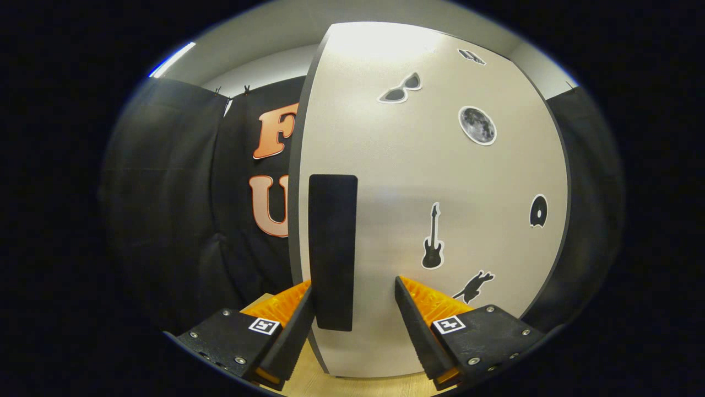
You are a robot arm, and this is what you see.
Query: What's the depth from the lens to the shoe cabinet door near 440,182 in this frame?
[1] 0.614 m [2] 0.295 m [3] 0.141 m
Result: [3]
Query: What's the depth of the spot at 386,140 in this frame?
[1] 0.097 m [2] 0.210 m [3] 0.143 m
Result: [3]
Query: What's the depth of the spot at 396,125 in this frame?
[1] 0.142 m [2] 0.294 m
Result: [1]
